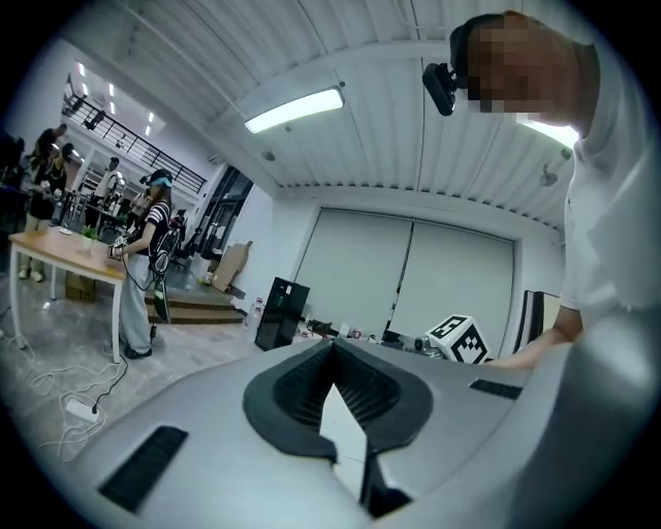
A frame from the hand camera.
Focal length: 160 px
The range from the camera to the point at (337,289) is 261.6 centimetres.
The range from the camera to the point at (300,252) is 290.5 centimetres.
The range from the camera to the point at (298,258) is 291.9 centimetres.
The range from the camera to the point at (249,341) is 208.0 centimetres.
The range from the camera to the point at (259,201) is 374.4 centimetres.
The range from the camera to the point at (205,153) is 521.0 centimetres.
